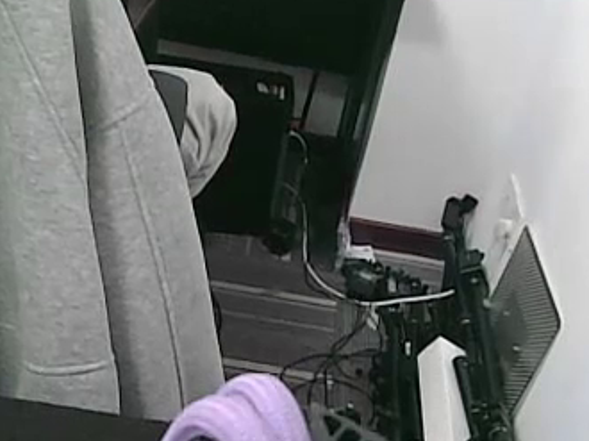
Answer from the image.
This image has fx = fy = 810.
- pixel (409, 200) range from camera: 192 centimeters
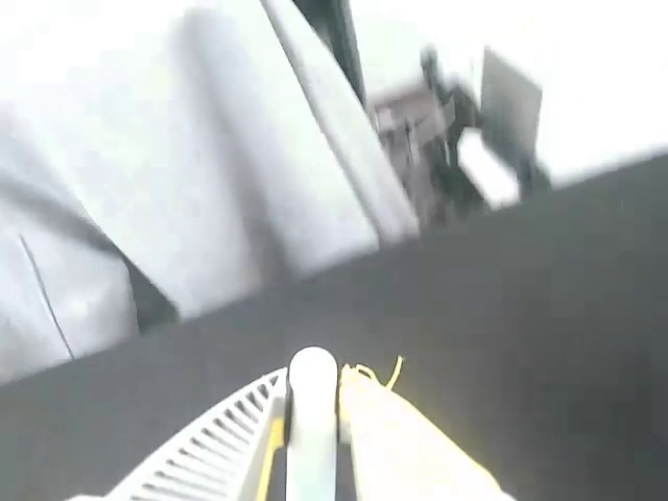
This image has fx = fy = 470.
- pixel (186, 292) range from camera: 47 centimeters
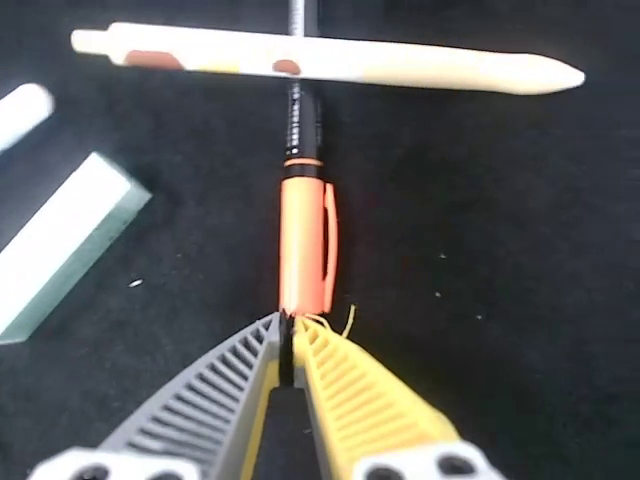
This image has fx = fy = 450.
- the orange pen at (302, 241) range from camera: 13 centimeters
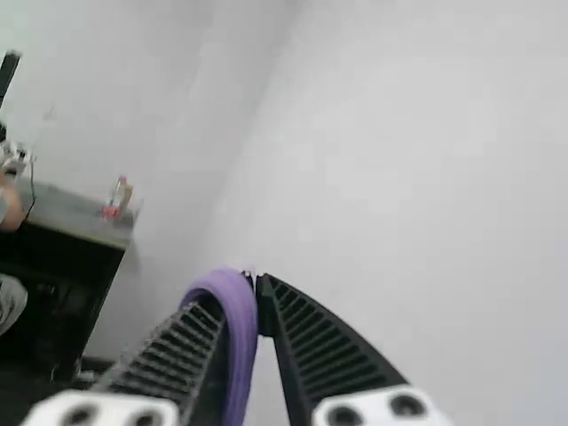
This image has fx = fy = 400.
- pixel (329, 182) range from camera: 94 centimeters
